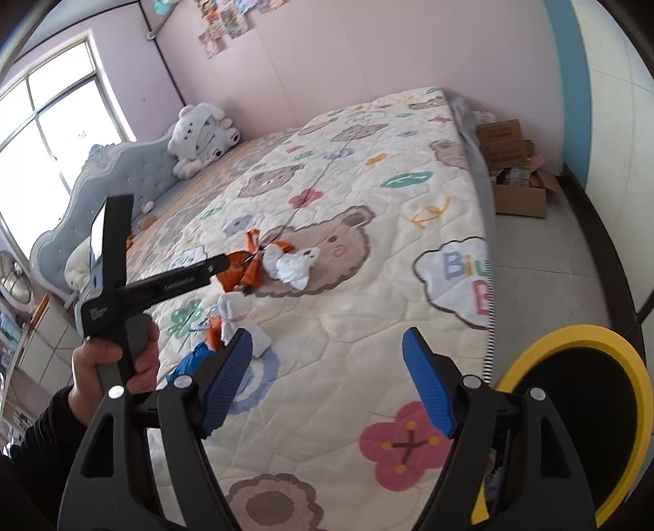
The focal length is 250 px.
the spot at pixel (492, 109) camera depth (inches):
39.2
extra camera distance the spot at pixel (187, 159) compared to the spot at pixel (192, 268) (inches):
62.2
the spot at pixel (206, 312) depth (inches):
14.8
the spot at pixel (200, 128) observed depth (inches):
65.2
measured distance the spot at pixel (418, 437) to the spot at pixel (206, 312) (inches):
13.9
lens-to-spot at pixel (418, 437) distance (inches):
6.5
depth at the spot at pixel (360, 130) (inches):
35.1
